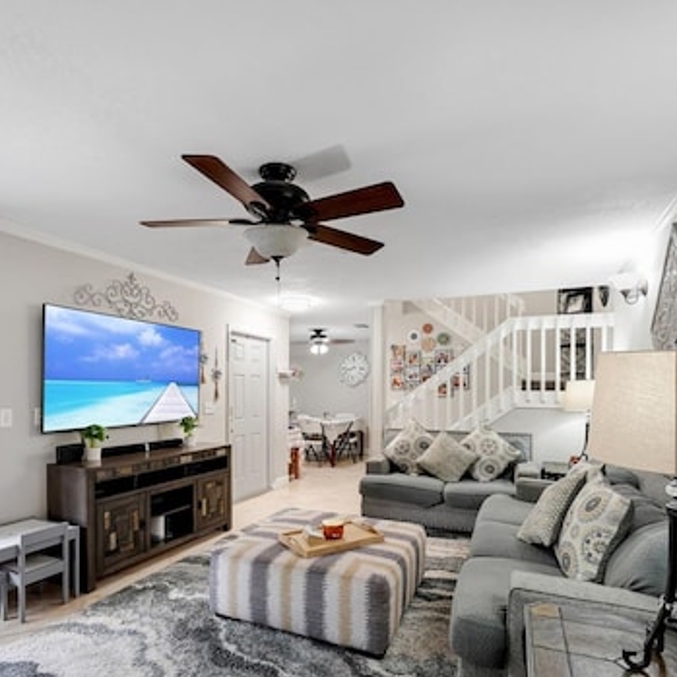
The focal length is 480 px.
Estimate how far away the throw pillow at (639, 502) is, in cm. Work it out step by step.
Endpoints: (612, 484), (665, 523)
Physical size ≈ 28.8 cm
Apparent size = √((665 − 612)² + (523 − 484)²) = 66 px
Distance from the camera = focal length × physical size / apparent size = 480 × 28.8 / 66 = 209.5 cm
